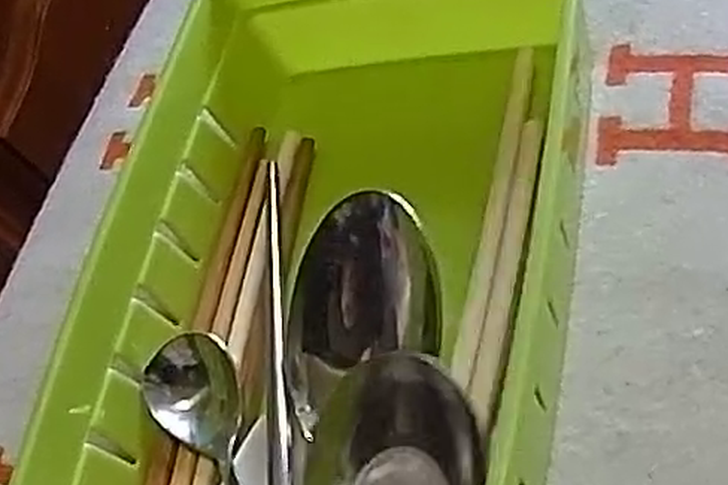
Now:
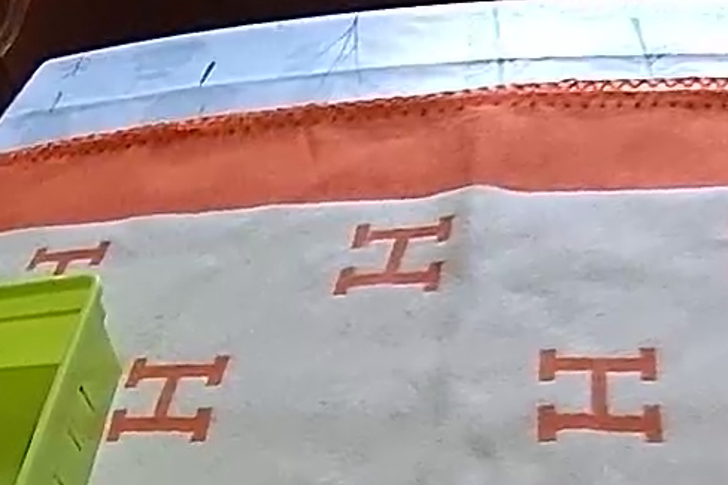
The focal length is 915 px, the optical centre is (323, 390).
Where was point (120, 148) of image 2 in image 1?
out of view
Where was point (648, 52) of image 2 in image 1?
out of view
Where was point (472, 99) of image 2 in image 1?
out of view
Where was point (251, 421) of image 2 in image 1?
out of view
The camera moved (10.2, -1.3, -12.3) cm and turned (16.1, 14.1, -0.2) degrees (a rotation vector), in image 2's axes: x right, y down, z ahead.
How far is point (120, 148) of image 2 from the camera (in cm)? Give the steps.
In image 1: out of view, so can't triangulate
Estimated depth ≈ 51.1 cm
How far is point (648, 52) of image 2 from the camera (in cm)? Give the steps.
In image 1: out of view, so can't triangulate
Estimated depth ≈ 47.1 cm
